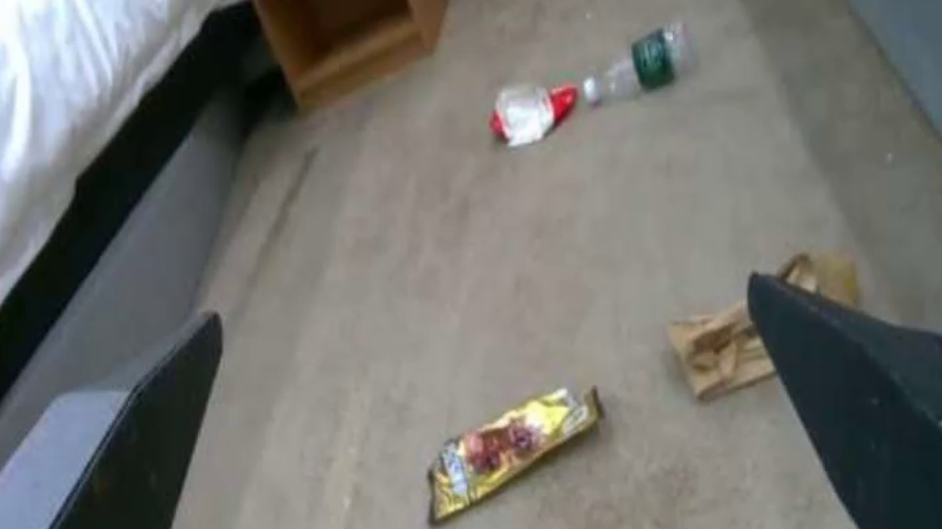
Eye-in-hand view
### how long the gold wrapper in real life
About 20 centimetres

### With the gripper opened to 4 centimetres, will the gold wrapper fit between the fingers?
No

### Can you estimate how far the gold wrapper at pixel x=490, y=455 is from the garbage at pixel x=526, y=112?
About 58 centimetres

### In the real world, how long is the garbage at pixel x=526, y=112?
About 13 centimetres

